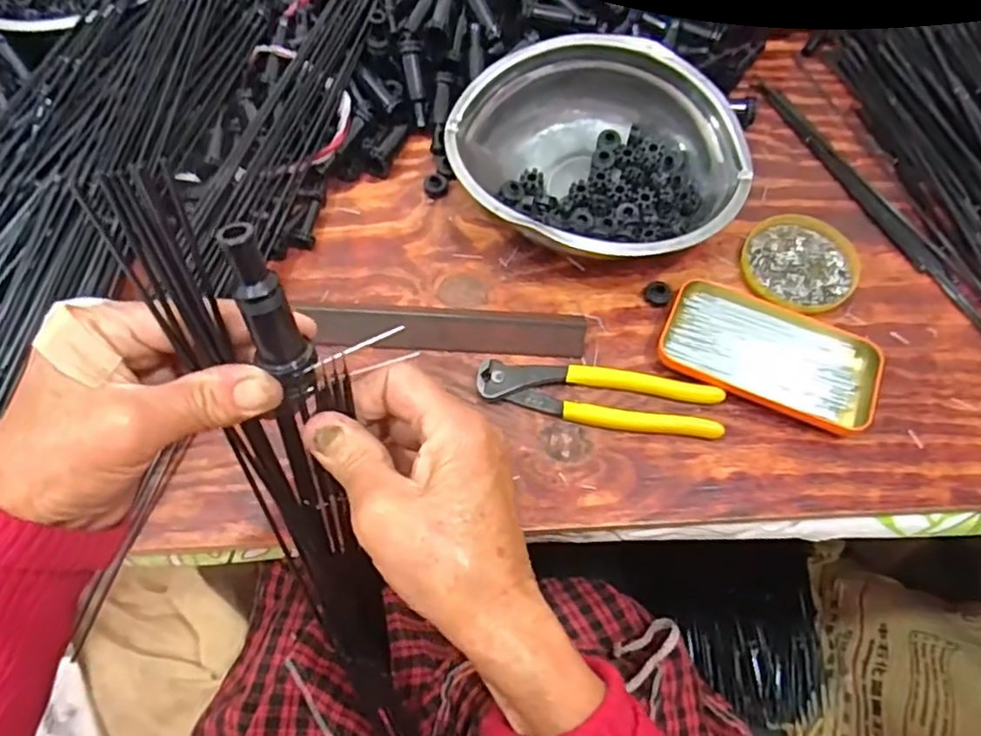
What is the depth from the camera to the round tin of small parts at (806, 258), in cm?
49.9
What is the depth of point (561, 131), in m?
0.462
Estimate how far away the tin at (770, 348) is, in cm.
45.8
